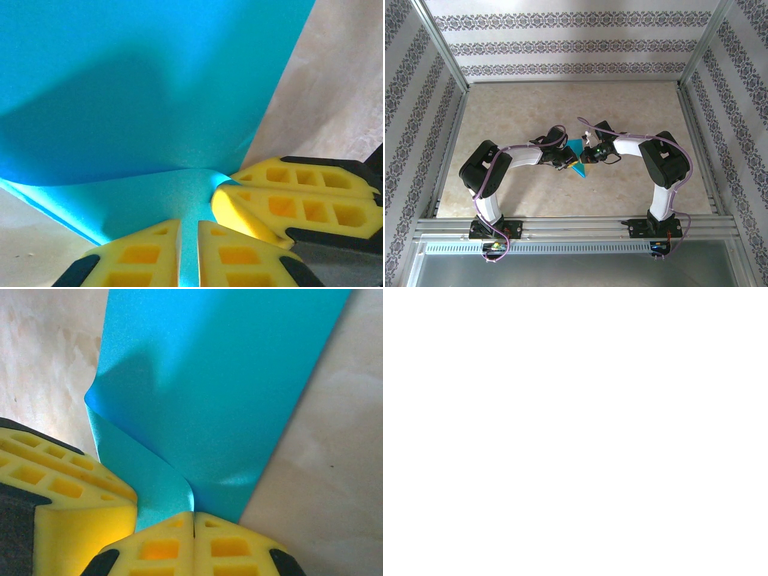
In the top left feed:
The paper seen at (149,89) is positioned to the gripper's left.
